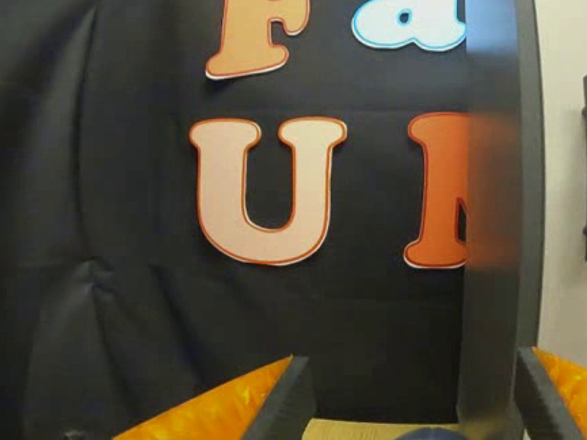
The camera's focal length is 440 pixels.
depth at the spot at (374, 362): 79 centimeters
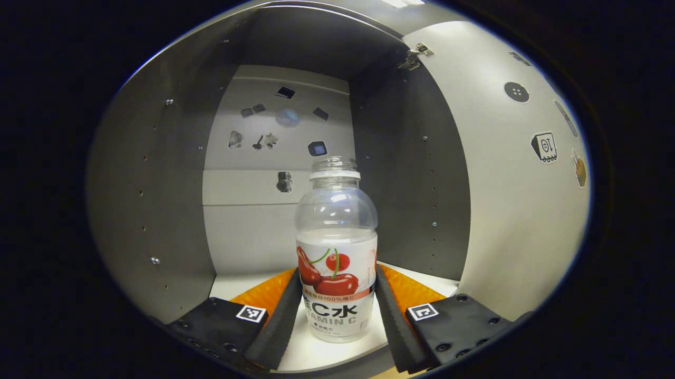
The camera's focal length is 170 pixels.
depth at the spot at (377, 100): 38 centimeters
